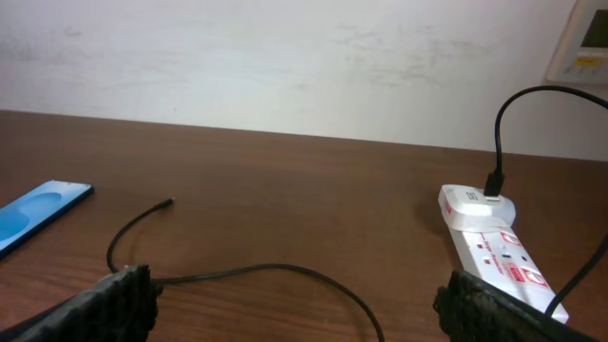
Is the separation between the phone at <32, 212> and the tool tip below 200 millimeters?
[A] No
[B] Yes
A
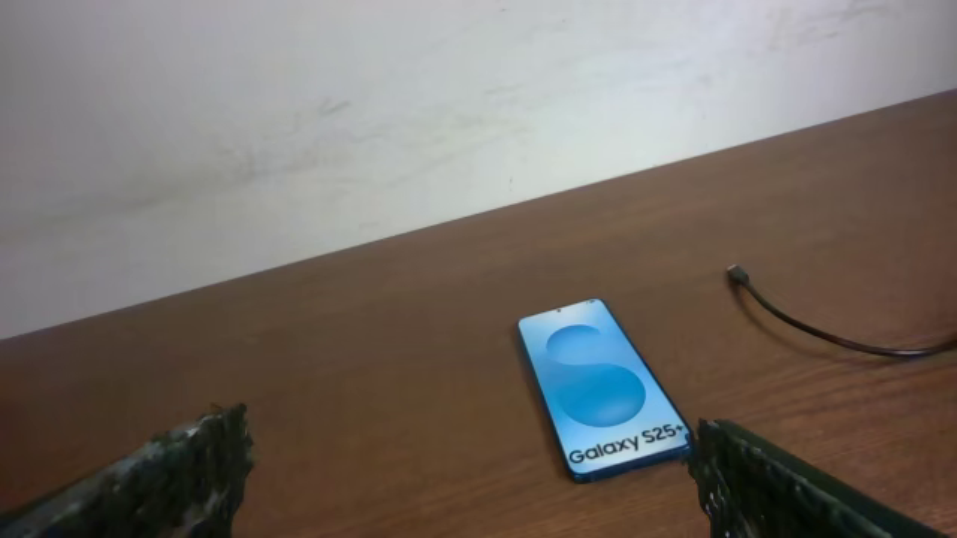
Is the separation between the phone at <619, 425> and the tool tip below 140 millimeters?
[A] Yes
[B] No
B
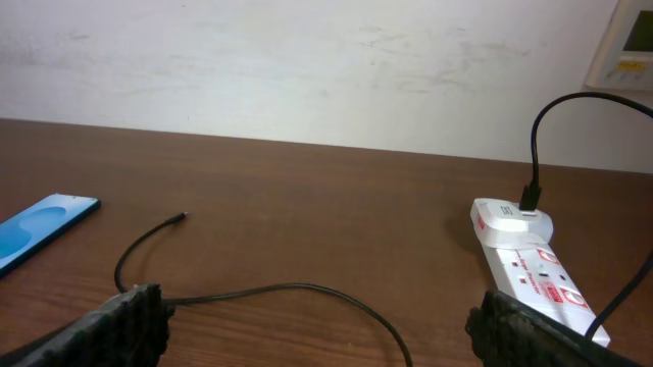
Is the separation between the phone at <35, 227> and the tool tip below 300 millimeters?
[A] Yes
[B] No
B
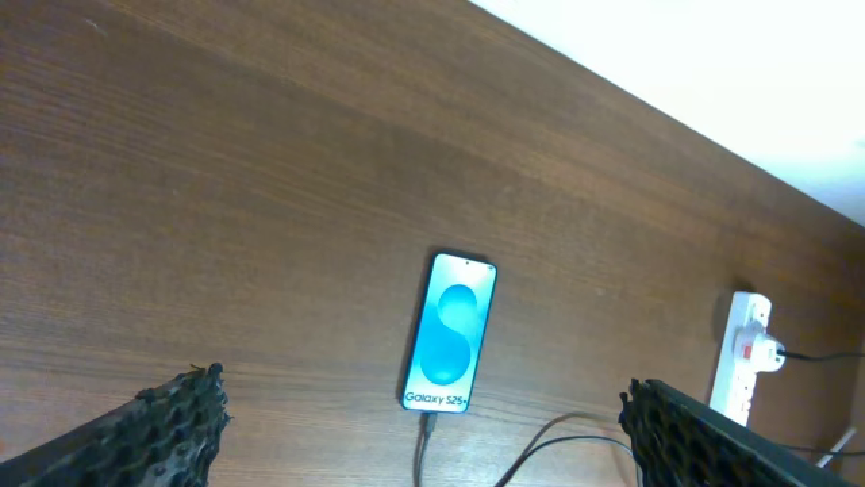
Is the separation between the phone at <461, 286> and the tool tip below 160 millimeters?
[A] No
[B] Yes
A
